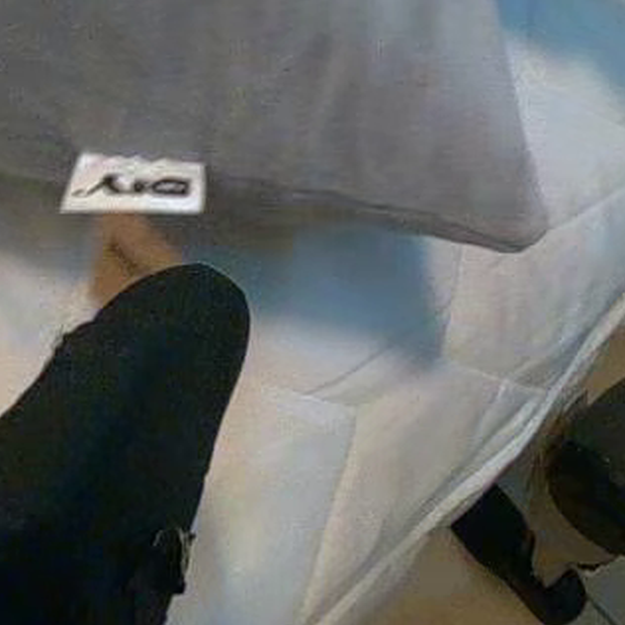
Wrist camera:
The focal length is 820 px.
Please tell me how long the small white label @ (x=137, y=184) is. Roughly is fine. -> I'd say 0.03 m.
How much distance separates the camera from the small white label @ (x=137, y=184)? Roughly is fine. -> About 0.16 m.
